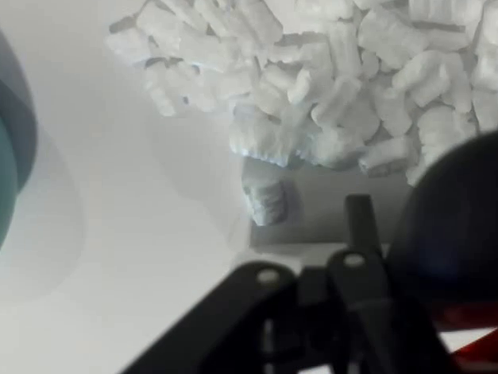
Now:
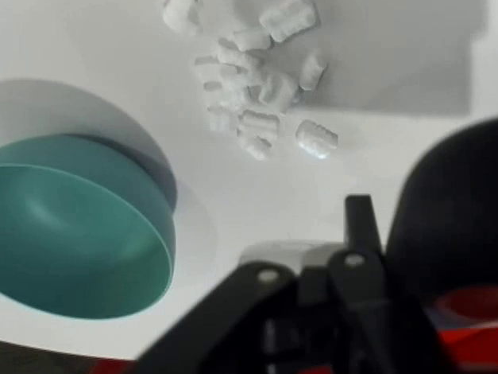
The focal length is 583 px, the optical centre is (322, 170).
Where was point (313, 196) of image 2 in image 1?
[237, 188]
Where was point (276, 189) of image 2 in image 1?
[187, 168]
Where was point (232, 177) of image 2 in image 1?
[125, 136]
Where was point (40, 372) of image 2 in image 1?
out of view
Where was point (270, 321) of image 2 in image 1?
on the gripper
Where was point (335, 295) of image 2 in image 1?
on the gripper
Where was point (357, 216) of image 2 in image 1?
on the gripper
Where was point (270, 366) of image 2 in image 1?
on the gripper
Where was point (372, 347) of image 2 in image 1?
on the gripper
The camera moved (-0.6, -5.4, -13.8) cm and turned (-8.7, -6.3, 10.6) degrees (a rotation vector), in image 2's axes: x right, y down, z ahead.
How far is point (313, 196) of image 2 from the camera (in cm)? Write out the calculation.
Match in image 1: (237, 188)
Lens distortion: small
With the camera's turn undone = (237, 188) rotated by (8.7, 6.3, -10.6) degrees = (298, 109)
Shift in y = 109 - 196 = -87 px
Pixels from centre = 109 - 170 = -61 px
Depth = (focal length * move down - pixels from centre * move ahead) / shift = (583 * (-5.4) - (-61) * (-13.8)) / (-87) = (-3148.2 - 841.8) / (-87) = -3990 / (-87) = 45.9 cm
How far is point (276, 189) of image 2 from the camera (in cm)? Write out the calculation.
Match in image 1: (187, 168)
Lens distortion: small
With the camera's turn undone = (187, 168) rotated by (8.7, 6.3, -10.6) degrees = (246, 99)
Shift in y = 99 - 189 = -90 px
Pixels from centre = 99 - 170 = -71 px
Depth = (focal length * move down - pixels from centre * move ahead) / shift = (583 * (-5.4) - (-71) * (-13.8)) / (-90) = (-3148.2 - 979.8) / (-90) = -4128 / (-90) = 45.9 cm
